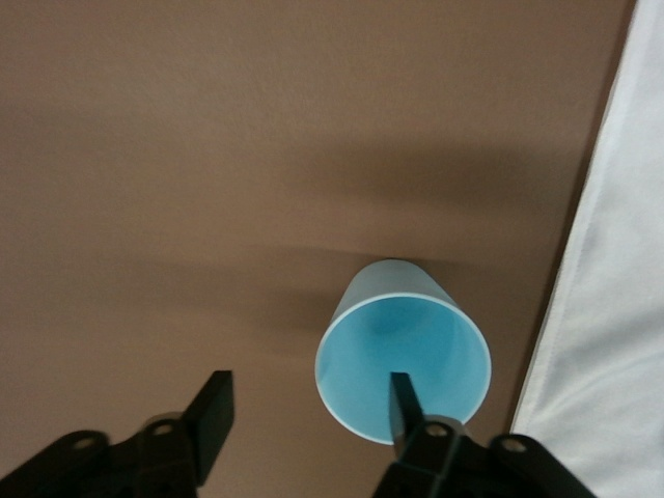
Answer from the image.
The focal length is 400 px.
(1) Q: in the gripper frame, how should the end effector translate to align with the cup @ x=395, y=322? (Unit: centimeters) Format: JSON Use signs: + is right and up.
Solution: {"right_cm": 4.9, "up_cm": 1.1}
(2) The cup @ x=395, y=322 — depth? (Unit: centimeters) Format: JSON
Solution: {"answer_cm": 25.6}
